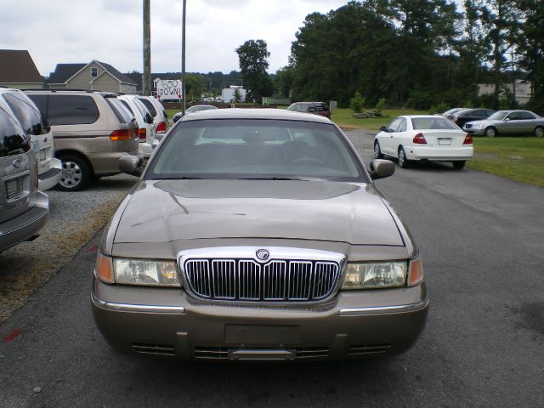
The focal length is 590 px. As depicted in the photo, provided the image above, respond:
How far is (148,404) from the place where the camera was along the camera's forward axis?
321cm

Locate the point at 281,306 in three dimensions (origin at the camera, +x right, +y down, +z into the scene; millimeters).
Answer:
(50, 527, 3053)

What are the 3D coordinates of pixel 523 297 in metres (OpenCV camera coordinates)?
(2.23, 0.83, 5.28)

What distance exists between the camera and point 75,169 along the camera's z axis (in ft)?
36.2

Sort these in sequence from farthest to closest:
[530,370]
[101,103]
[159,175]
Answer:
1. [101,103]
2. [159,175]
3. [530,370]

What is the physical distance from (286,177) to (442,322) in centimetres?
164

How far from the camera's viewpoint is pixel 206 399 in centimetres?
327

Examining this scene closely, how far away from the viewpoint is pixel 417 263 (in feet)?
11.0

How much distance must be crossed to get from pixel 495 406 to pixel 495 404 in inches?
1.3

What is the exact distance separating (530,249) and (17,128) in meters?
5.88

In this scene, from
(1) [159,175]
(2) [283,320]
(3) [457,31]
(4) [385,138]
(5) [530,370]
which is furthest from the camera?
(3) [457,31]

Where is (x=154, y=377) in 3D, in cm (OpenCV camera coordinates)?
(-70, 104, 354)

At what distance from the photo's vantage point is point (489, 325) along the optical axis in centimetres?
456

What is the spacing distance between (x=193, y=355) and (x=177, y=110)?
65.8 m

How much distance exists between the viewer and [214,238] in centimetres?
313

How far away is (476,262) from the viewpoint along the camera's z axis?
21.3 ft

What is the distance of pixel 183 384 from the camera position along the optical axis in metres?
3.45

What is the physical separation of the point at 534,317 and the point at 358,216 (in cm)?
216

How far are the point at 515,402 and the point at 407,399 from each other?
601mm

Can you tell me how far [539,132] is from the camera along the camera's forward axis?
3259 cm

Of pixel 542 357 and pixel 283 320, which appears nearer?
pixel 283 320

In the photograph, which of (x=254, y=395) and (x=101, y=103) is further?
(x=101, y=103)

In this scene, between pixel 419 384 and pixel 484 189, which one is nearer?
pixel 419 384
